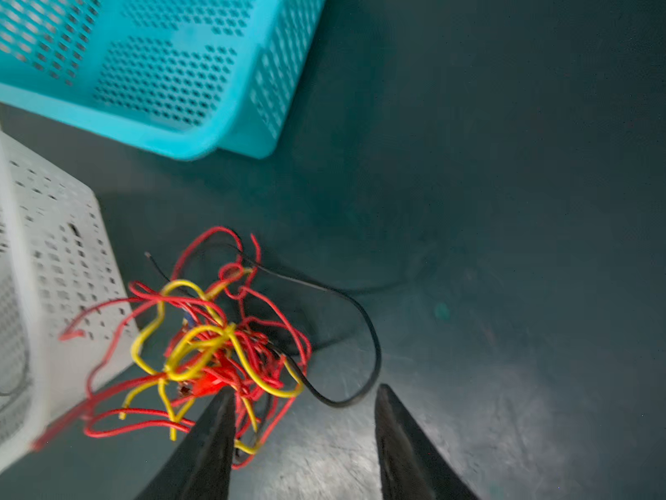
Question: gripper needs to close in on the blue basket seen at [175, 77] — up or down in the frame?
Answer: Up

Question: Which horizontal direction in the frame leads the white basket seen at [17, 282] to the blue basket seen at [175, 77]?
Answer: Right

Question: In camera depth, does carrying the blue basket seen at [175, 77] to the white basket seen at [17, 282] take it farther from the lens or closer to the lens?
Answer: Closer

